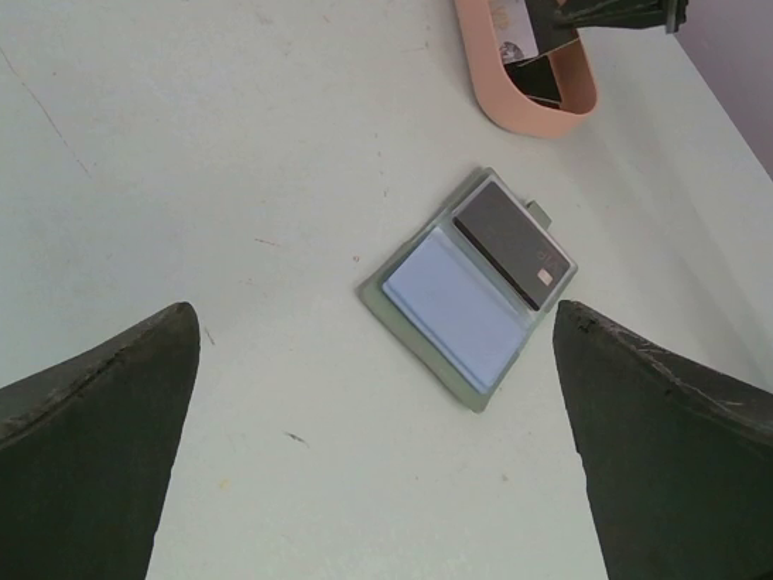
The longest measurement of the black card seen at [492, 222] is around 8.7cm.
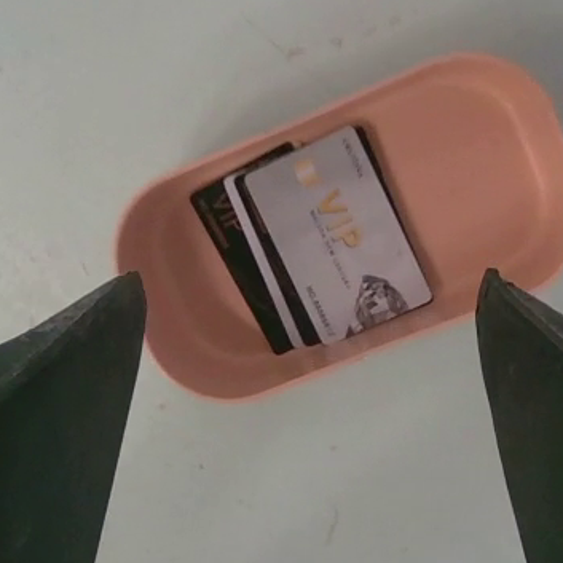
The longest measurement of the card seen at [316, 188] is around 8.6cm.
